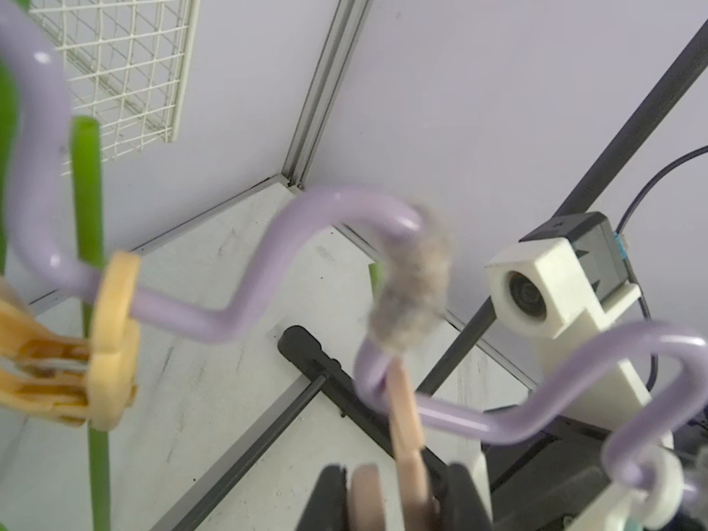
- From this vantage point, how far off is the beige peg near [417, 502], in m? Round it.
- 0.08 meters from the camera.
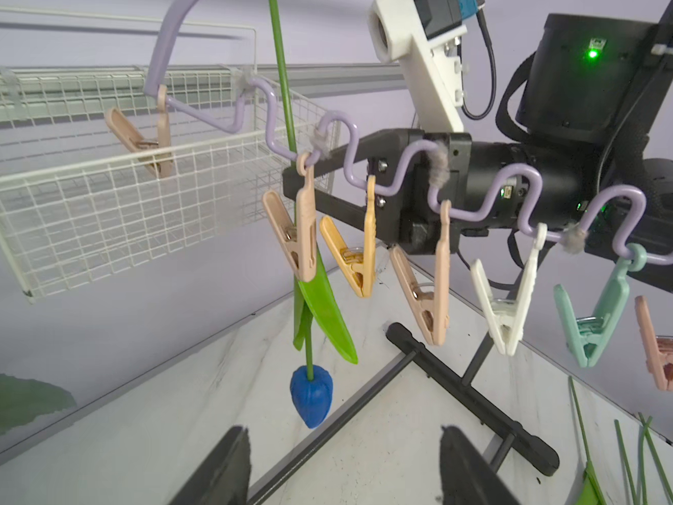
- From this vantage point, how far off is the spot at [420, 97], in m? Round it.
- 0.22 meters from the camera.
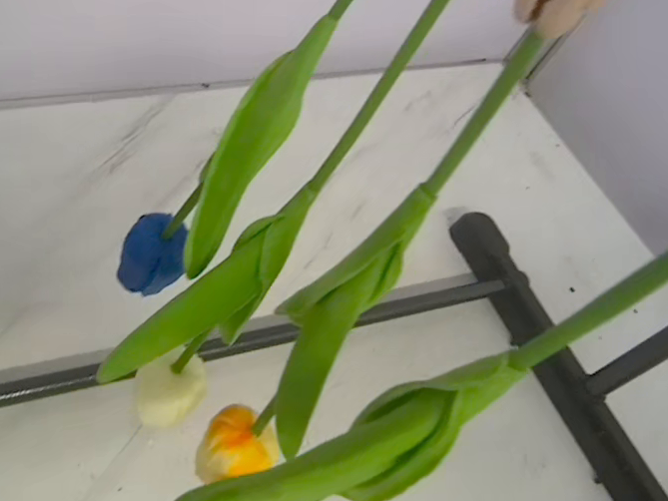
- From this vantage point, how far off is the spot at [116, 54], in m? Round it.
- 0.54 meters from the camera.
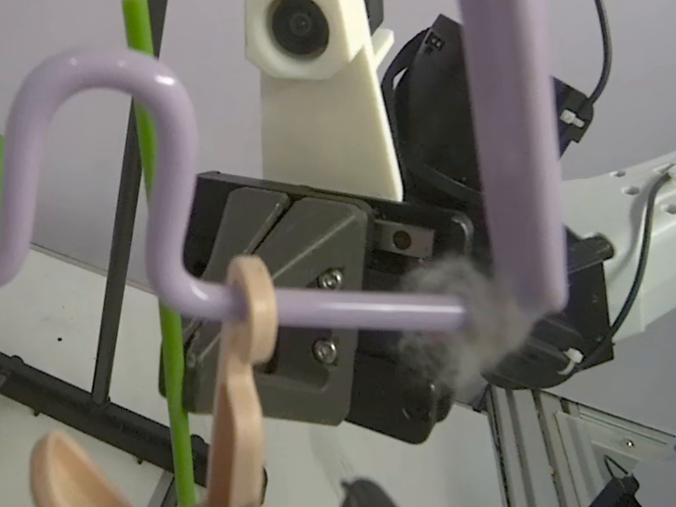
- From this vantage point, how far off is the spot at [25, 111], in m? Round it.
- 0.07 meters from the camera.
